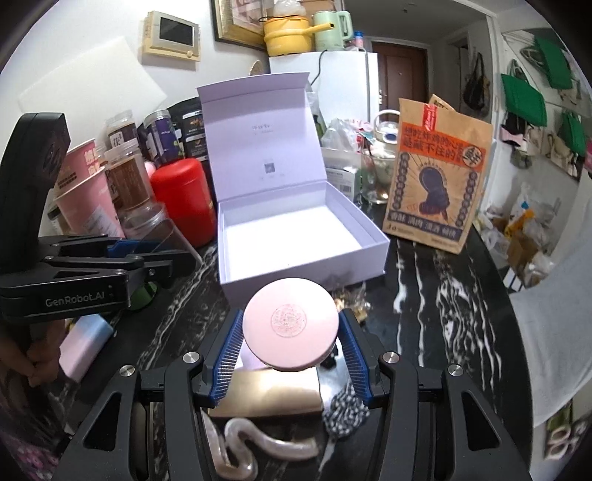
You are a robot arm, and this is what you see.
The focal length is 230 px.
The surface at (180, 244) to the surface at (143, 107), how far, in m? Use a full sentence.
The straight-line distance between the surface at (180, 244) and the surface at (143, 107) is 0.460 meters.
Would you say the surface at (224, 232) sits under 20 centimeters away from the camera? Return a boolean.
False
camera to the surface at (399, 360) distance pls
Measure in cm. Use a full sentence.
In this image, the depth of the surface at (399, 360) is roughly 7.1 centimeters.
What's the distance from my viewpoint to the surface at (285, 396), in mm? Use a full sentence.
The surface at (285, 396) is at a depth of 166 millimeters.
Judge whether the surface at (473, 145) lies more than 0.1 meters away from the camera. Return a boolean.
True
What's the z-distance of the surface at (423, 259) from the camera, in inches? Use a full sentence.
The z-distance from the camera to the surface at (423, 259) is 12.9 inches.
